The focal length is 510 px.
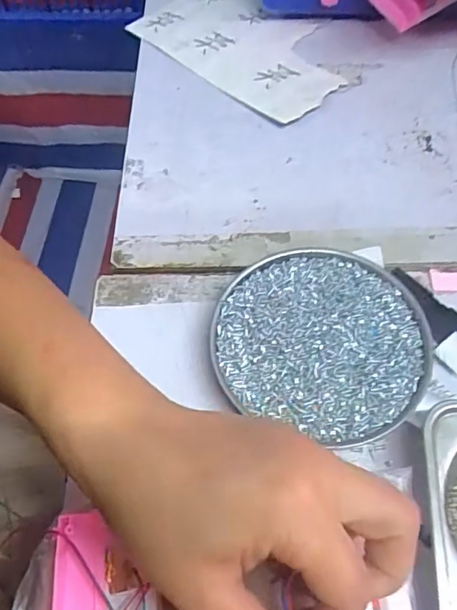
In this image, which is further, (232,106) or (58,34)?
(58,34)

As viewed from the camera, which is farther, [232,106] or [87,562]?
[232,106]

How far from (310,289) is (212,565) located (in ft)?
0.669

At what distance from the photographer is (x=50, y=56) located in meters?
1.045

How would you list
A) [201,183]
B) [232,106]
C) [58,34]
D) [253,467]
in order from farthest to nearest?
[58,34] > [232,106] > [201,183] > [253,467]

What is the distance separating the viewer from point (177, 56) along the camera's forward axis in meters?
0.509

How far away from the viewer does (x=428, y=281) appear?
0.369 metres

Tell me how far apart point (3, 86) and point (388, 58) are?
0.938m

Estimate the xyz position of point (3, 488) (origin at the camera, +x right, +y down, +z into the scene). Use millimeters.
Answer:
(-159, 130, 361)

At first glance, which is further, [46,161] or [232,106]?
[46,161]

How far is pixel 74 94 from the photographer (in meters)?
1.129

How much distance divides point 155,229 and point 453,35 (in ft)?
1.154

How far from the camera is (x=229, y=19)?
0.537 m

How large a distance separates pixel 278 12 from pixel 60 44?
0.659m

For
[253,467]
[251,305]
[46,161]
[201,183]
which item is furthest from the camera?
[46,161]

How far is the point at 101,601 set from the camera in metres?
0.239

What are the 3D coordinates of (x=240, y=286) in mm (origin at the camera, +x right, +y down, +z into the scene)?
(8, -12, 344)

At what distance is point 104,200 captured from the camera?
4.471 ft

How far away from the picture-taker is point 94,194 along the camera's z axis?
1341 mm

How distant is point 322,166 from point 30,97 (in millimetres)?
954

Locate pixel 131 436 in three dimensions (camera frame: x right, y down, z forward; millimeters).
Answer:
(-39, 52, 202)

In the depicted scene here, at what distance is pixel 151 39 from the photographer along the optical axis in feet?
1.708

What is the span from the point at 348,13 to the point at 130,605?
53.6cm
